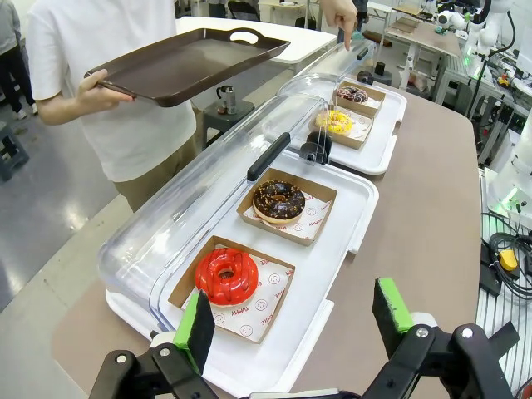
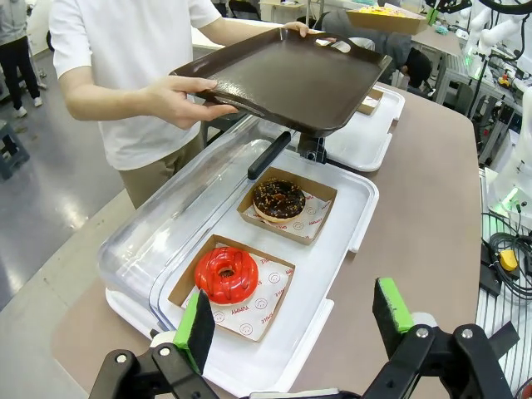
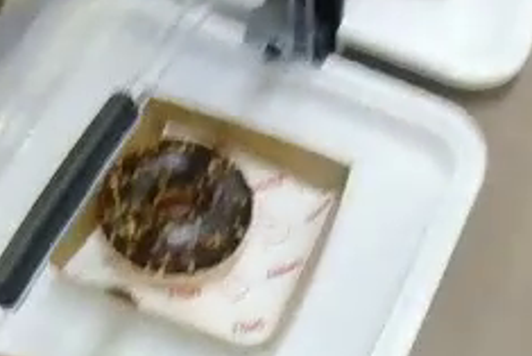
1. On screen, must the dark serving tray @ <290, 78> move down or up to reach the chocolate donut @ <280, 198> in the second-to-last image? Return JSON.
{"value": "down"}
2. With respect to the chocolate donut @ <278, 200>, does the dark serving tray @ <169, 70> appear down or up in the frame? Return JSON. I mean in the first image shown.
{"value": "up"}
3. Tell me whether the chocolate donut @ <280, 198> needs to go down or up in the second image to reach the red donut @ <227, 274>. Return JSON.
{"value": "down"}
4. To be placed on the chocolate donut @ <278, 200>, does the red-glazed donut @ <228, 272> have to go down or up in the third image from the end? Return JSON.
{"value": "up"}
